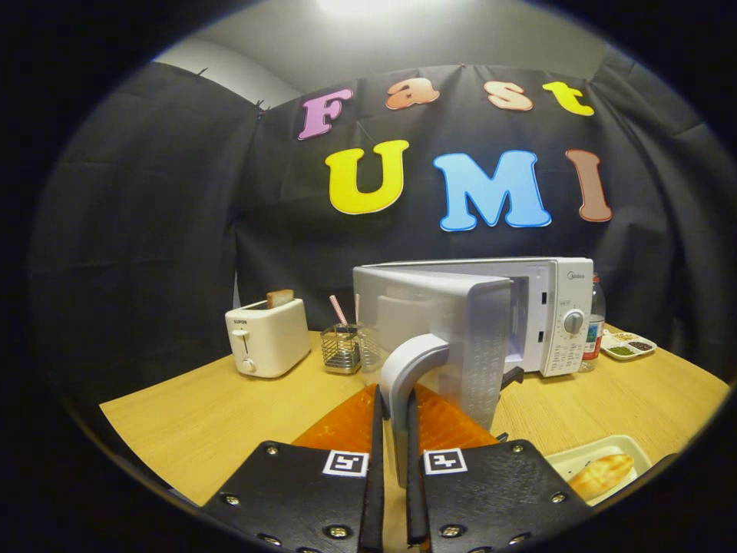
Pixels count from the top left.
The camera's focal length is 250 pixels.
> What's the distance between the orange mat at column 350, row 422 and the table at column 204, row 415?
372 millimeters
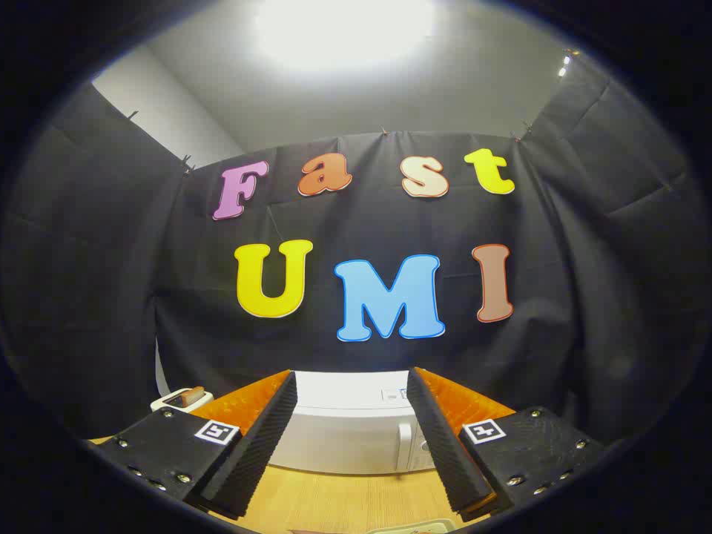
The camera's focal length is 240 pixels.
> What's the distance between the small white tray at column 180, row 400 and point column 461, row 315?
880 millimeters
